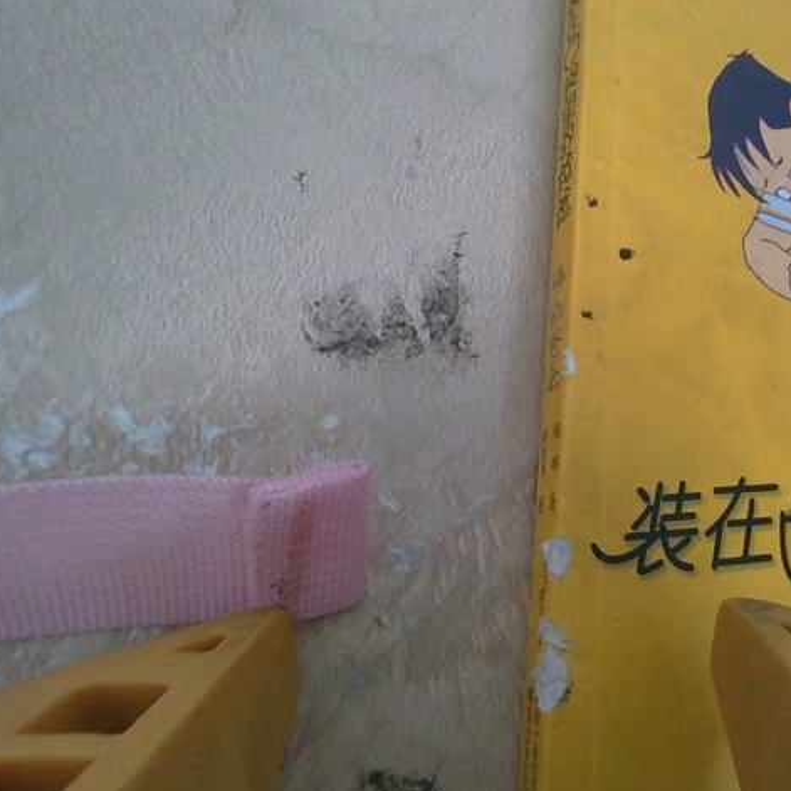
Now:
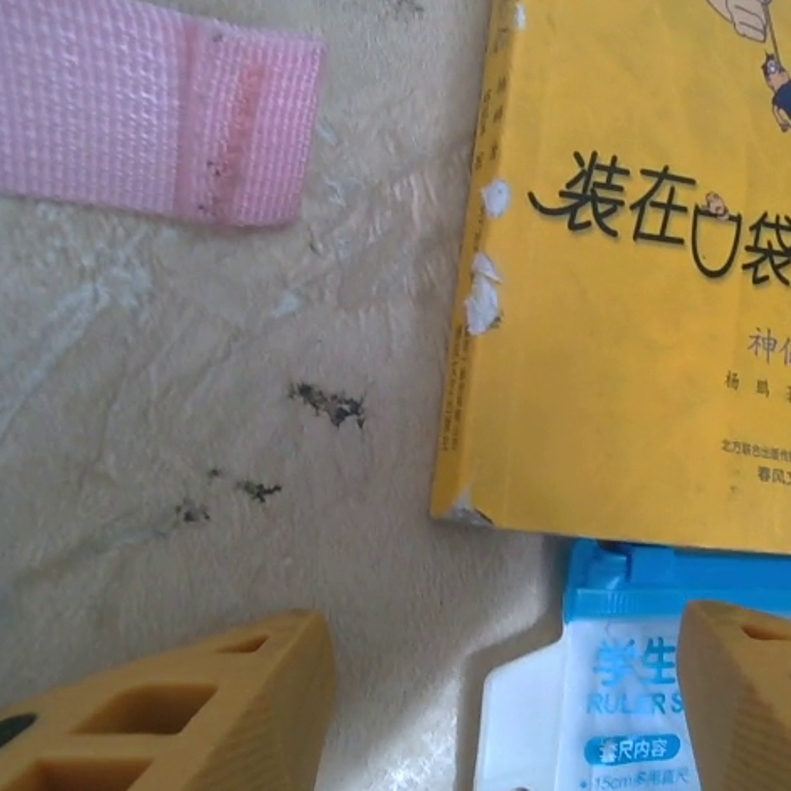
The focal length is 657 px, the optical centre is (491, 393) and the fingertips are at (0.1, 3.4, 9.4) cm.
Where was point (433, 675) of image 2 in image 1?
out of view
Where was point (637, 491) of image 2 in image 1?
out of view
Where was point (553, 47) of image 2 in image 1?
[606, 384]
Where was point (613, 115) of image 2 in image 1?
[677, 437]
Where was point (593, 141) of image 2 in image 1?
[657, 472]
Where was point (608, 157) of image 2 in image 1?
[675, 484]
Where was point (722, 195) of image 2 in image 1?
out of view
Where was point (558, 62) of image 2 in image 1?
[612, 398]
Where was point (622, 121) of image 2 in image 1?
[687, 442]
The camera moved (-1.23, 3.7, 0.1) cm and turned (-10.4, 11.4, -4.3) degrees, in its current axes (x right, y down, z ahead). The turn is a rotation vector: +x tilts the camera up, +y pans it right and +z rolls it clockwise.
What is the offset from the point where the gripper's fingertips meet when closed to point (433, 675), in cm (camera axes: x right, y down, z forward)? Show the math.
Match in image 1: out of view, so can't triangulate
Depth by eye ~ 10.4 cm
Right of the camera = (x - centre x) * depth / focal length = (433 - 491) * 10.4 / 657 = -0.9 cm
Down from the camera = (y - centre y) * depth / focal length = (675 - 393) * 10.4 / 657 = 4.5 cm
Offset = (right, down, depth) - fingertips = (-0.9, 4.5, 10.4) - (0.1, 3.4, 9.4) = (-1.0, 1.1, 1.0) cm
Between the fingers? maybe
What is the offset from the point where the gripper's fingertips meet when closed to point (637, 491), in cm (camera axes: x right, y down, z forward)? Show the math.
Match in image 1: out of view, so can't triangulate
Depth by eye ~ 11.1 cm
Right of the camera = (x - centre x) * depth / focal length = (637 - 491) * 11.1 / 657 = 2.5 cm
Down from the camera = (y - centre y) * depth / focal length = (491 - 393) * 11.1 / 657 = 1.7 cm
Offset = (right, down, depth) - fingertips = (2.5, 1.7, 11.1) - (0.1, 3.4, 9.4) = (2.4, -1.7, 1.7) cm
Between the fingers? no
